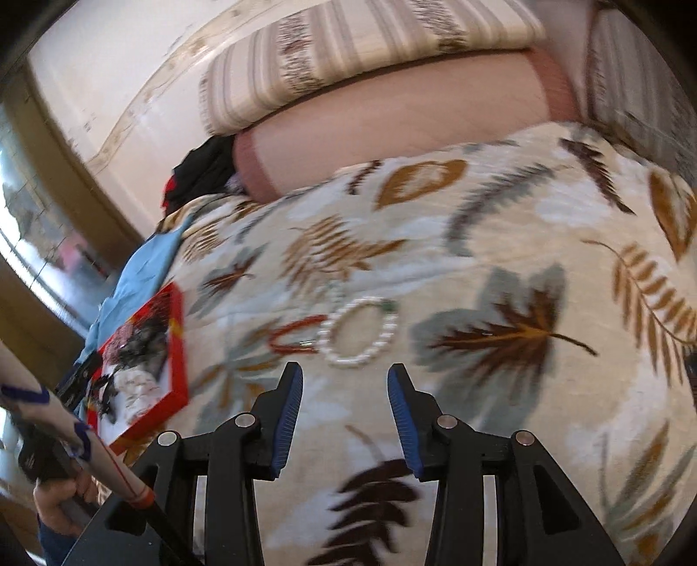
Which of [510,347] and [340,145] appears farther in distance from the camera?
[340,145]

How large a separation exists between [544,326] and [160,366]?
0.45 meters

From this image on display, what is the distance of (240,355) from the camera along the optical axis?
27.2 centimetres

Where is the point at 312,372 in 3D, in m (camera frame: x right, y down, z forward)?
(-0.027, 0.063, 0.229)

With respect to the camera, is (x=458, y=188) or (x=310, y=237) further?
(x=310, y=237)

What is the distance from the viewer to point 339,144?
474mm

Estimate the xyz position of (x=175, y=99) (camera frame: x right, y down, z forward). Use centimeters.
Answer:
(-59.8, -71.6, 60.4)

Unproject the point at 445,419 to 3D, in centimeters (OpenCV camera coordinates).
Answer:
(3.3, 3.8, 7.5)

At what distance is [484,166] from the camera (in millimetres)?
314

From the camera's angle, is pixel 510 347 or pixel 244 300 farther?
pixel 244 300

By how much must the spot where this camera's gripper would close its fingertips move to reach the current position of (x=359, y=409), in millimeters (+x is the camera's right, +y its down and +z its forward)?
(11, 46, 61)

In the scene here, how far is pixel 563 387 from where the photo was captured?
0.425 ft

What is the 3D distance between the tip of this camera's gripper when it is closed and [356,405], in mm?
78

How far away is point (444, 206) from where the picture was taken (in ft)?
0.96

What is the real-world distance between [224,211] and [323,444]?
1.970 feet

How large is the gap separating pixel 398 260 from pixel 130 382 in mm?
360

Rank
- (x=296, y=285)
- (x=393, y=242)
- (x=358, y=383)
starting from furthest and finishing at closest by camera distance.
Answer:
1. (x=296, y=285)
2. (x=393, y=242)
3. (x=358, y=383)

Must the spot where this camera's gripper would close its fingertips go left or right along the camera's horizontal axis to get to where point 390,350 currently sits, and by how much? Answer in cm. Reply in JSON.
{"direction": "right", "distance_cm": 3.7}

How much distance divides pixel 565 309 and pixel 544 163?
25.5 cm

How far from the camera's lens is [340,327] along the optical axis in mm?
247

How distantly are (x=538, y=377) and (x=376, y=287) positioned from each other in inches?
6.56

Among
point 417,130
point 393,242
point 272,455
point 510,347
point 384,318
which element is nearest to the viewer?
point 272,455

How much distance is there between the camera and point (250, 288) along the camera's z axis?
337 millimetres

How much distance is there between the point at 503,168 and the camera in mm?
293

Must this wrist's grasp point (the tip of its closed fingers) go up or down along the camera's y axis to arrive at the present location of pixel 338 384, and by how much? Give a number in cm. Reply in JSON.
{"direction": "down", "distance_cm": 3.2}

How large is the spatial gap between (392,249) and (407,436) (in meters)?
0.22

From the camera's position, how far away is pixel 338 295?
0.27m
